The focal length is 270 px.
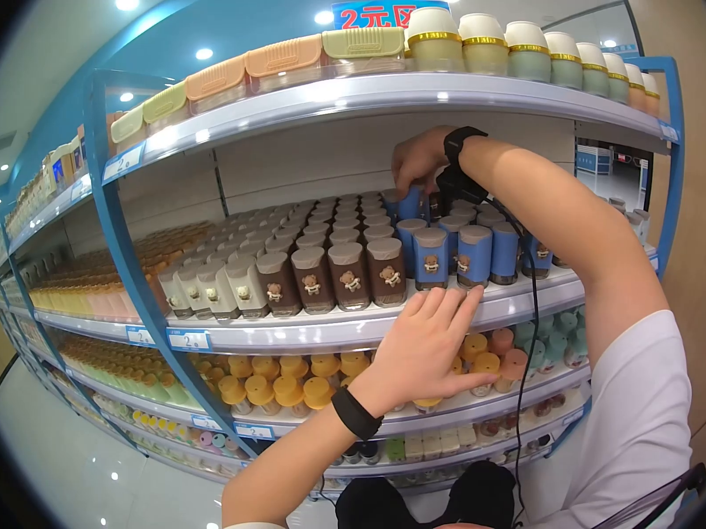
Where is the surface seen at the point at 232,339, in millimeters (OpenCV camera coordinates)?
(-175, 110, 358)

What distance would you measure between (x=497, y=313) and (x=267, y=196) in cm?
56.2

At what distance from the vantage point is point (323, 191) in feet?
2.05

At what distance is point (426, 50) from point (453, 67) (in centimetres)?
3.3

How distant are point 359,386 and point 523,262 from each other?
0.991 feet

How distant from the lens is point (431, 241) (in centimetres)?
32.8

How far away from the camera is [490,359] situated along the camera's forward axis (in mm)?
435

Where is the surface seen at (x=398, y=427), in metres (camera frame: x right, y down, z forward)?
(0.112, 0.442, 0.629)

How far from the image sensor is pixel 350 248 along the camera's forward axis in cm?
33.3

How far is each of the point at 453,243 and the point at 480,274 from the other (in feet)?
0.19

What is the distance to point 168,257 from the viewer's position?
44.5 cm

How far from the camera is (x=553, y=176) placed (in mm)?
182

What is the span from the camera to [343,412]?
0.26 m

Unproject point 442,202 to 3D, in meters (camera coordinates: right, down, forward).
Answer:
(0.208, -0.144, 0.596)

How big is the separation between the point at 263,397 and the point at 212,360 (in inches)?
8.01

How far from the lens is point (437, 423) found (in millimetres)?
613

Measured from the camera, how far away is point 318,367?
531mm
